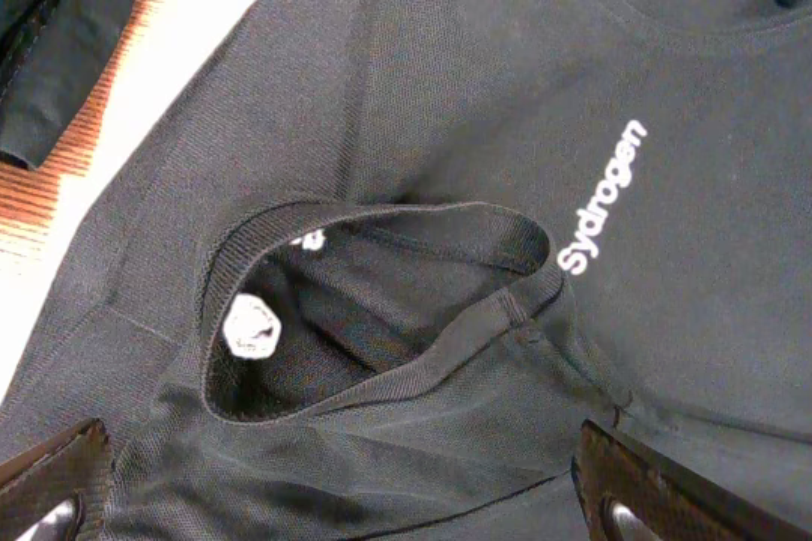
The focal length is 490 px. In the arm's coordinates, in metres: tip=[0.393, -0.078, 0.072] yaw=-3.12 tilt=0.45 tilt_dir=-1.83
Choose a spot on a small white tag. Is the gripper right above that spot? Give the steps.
Small white tag: at (253, 325)
Going straight down, the gripper lands at: (318, 376)
Error right in the picture ≈ -0.019 m
Error up in the picture ≈ 0.017 m
Picture right, in the arm's axes = (cos(yaw), sin(yaw)) = (cos(-3.12), sin(-3.12)) = (-1.000, -0.022)
Picture up, in the arm's axes = (-sin(yaw), cos(yaw)) = (0.022, -1.000)
Move = error right * picture right + error up * picture up = -0.019 * (-1.000, -0.022) + 0.017 * (0.022, -1.000) = (0.019, -0.017) m
Goal = tip + move = (0.393, -0.078) + (0.019, -0.017) = (0.412, -0.095) m
Distance to move = sqrt(0.019^2 + (-0.017)^2) = 0.025 m
Lined up (within 0.02 m)? 0.025 >= 0.02, so no
